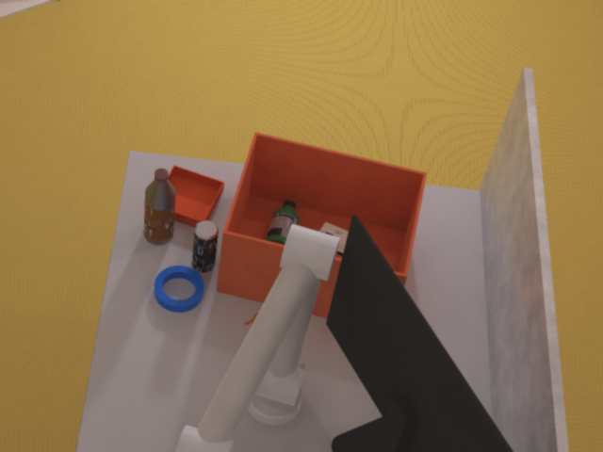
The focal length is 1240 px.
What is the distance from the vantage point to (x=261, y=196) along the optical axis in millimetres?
2958

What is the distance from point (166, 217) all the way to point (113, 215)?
0.967 metres

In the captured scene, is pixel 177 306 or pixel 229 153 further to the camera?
pixel 229 153

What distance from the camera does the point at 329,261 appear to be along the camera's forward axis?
7.717 feet

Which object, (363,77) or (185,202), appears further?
(363,77)

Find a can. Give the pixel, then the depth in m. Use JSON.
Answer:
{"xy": [204, 246], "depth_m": 2.728}

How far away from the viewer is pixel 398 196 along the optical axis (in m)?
2.856

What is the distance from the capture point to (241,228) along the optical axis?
290.0 cm

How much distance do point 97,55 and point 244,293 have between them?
1609 mm

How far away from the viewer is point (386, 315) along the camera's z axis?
2318mm

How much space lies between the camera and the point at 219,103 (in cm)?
403.2

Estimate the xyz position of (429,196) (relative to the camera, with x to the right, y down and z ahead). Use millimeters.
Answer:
(313, -73, 3033)

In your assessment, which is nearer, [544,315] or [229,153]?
[544,315]

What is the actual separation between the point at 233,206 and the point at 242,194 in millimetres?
131

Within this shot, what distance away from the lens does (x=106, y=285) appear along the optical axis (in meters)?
2.760

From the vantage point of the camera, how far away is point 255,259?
2.661m

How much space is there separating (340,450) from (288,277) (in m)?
0.435

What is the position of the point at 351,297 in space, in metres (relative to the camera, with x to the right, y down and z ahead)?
(0.099, 0.140, 2.439)

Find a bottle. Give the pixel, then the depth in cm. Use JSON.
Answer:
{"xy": [159, 209], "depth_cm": 274.0}
